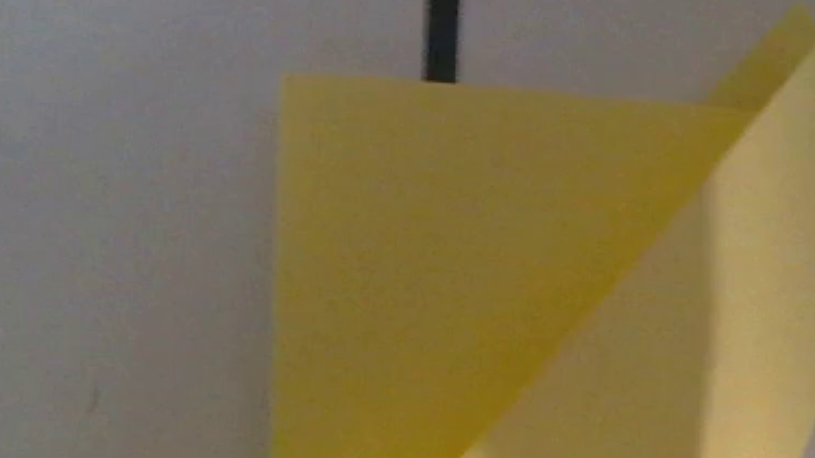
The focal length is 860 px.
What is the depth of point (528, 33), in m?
0.098
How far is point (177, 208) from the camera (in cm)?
9.4
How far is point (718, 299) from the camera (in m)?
0.092
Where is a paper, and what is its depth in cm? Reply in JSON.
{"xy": [565, 312], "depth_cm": 9.4}
